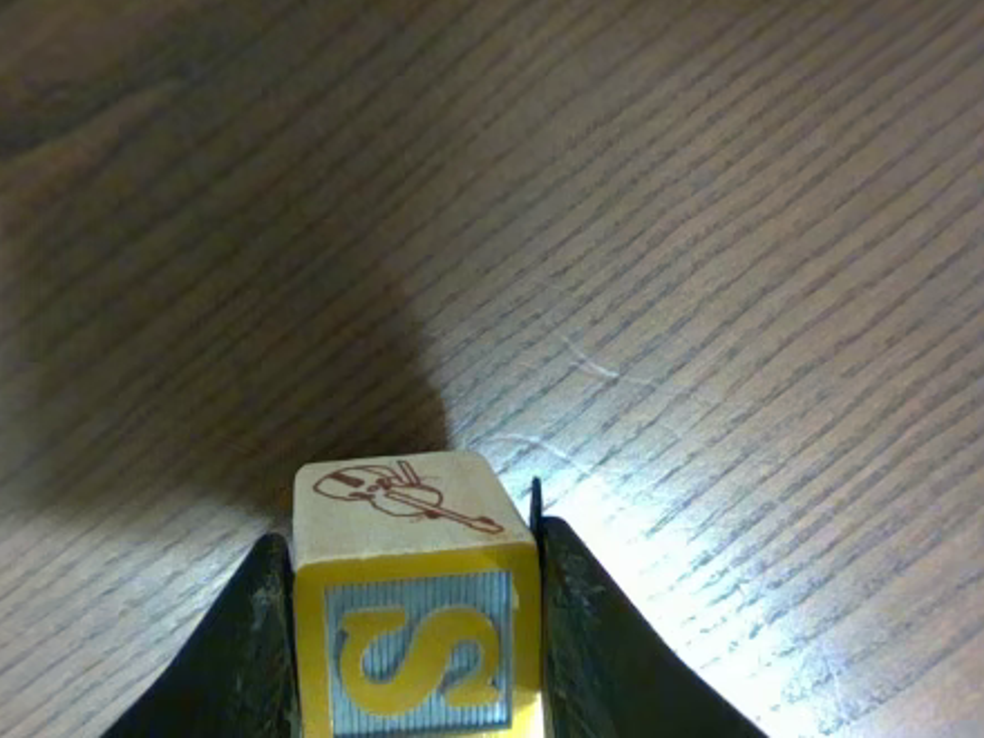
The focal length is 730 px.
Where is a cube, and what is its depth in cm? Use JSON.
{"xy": [417, 555], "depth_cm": 8.4}
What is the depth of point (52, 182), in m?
0.117
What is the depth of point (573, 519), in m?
0.129
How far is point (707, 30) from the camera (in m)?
0.123
